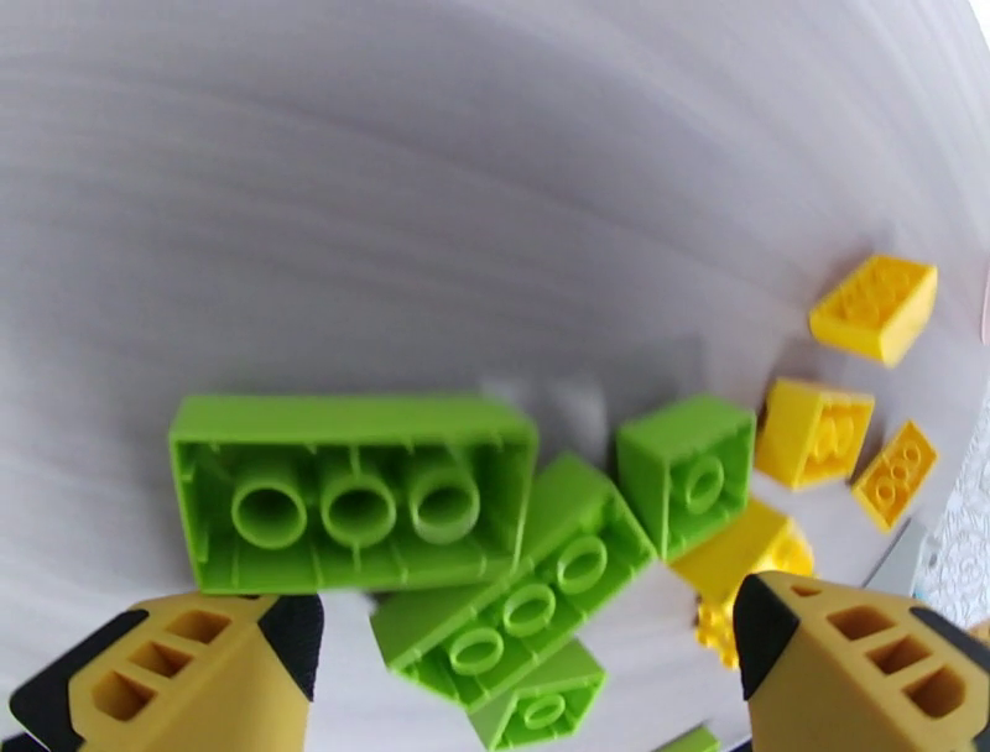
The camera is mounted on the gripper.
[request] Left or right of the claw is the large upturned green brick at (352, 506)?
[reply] Left.
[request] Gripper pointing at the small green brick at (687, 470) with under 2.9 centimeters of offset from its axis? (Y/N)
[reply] N.
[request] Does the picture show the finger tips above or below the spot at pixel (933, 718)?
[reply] Above.
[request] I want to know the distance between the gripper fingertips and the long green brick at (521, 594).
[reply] Around 1.5 centimeters.
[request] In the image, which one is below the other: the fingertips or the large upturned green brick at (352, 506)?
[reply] The fingertips.
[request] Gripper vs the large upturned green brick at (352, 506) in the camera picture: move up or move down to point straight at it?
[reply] Up.
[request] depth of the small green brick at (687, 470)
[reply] Around 12.1 centimeters.
